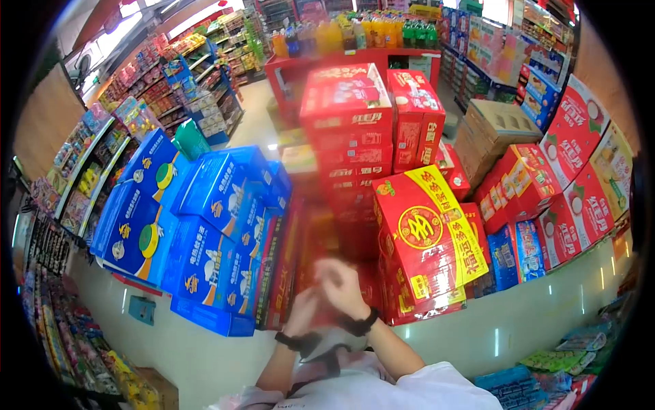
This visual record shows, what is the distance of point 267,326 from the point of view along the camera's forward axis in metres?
0.415

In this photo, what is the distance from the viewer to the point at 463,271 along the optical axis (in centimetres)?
38.5

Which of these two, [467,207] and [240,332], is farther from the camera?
[467,207]

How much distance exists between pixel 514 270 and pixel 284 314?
0.930m

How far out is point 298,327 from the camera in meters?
0.400

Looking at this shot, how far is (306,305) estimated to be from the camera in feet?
1.401

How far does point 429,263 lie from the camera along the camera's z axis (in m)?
0.437

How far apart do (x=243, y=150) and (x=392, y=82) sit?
1.480 ft

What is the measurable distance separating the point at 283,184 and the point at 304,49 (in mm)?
1597

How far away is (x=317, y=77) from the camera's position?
20.04 inches

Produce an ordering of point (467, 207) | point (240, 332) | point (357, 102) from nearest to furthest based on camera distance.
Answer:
point (240, 332) < point (357, 102) < point (467, 207)

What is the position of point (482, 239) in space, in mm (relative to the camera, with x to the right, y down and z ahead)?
(747, 166, 802)

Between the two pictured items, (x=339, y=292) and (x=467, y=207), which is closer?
(x=339, y=292)

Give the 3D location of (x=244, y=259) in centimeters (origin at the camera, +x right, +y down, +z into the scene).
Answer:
(-17.5, 11.4, 40.7)

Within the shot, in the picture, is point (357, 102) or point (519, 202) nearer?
point (357, 102)

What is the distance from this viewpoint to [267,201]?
0.492 meters

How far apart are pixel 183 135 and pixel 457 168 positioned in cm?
118.8

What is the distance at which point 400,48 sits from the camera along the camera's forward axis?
1.370m

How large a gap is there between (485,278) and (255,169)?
1095mm

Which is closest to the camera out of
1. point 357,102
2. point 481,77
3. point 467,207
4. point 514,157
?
point 357,102

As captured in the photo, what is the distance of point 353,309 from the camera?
359 mm

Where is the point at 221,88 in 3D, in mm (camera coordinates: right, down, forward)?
(-1465, -1622, 2300)

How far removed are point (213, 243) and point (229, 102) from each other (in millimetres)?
2980
